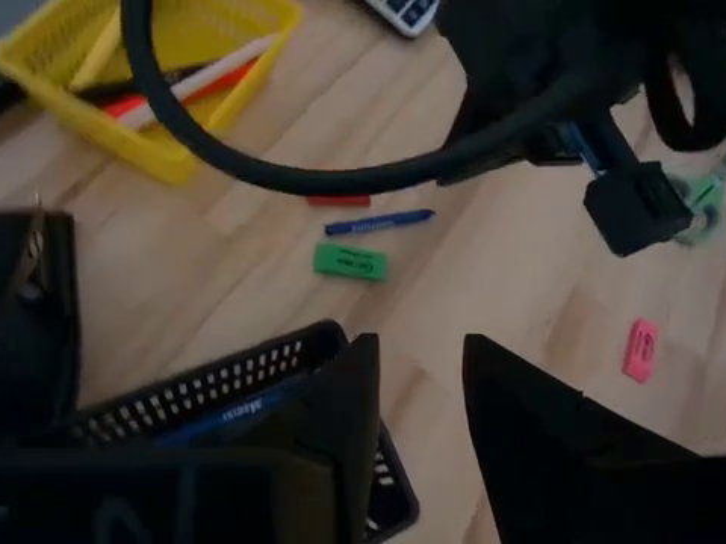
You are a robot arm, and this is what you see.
**Discarding the one that sits lower in the picture, which of the green eraser at pixel (339, 262) or the pink eraser at pixel (642, 348) is kept?**
the green eraser

**Would denying that the green eraser at pixel (339, 262) is to the left of the pink eraser at pixel (642, 348) be a mistake?**
yes

**Setting something down next to the green eraser at pixel (339, 262) but not between the green eraser at pixel (339, 262) and the pink eraser at pixel (642, 348), which side of the green eraser at pixel (339, 262) should it go, left or right?**
left

**If the photo is rotated 90 degrees clockwise, which ends up farther right: the pink eraser at pixel (642, 348) or the green eraser at pixel (339, 262)?**
the green eraser

